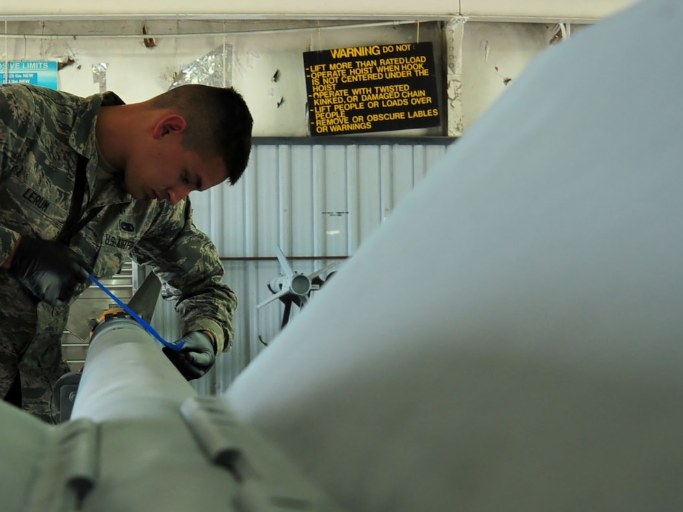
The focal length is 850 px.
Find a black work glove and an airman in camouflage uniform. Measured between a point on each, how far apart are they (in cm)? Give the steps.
Black work glove: at (49, 269), depth ≈ 164.6 cm
Airman in camouflage uniform: at (28, 197), depth ≈ 175.3 cm
Offset in the image plane ≈ 17.3 cm
Depth offset = 175.3 - 164.6 = 10.7 cm
Distance = √(offset in the image plane² + depth offset²) = √(17.3² + 10.7²) = 20.3 cm
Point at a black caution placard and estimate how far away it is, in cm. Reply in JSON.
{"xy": [371, 89], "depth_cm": 427.4}
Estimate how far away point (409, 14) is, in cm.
412.6
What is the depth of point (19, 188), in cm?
174.6
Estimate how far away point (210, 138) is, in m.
1.723
